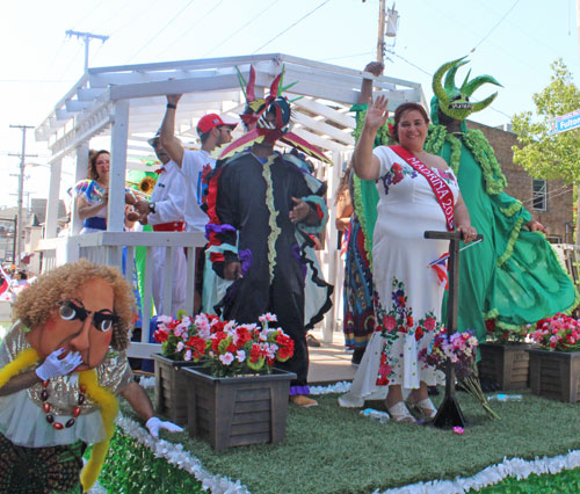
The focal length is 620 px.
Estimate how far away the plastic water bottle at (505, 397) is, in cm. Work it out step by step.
Endpoints: (487, 396), (522, 399)
Real span ≈ 22.1 cm
Span in the image = √((522 − 487)² + (399 − 396)²) = 35 px
Depth = focal length × real span ÷ span in the image = 620 × 22.1 ÷ 35 = 391.5 cm
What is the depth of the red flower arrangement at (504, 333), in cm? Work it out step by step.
Endpoints: (485, 326), (526, 336)
Real span ≈ 30.1 cm
Span in the image = √((526 − 485)² + (336 − 326)²) = 42 px
Depth = focal length × real span ÷ span in the image = 620 × 30.1 ÷ 42 = 444.3 cm
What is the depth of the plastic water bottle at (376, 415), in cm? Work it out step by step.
Endpoints: (360, 410), (389, 420)
Real span ≈ 15.9 cm
Span in the image = √((389 − 360)² + (420 − 410)²) = 31 px
Depth = focal length × real span ÷ span in the image = 620 × 15.9 ÷ 31 = 318.0 cm
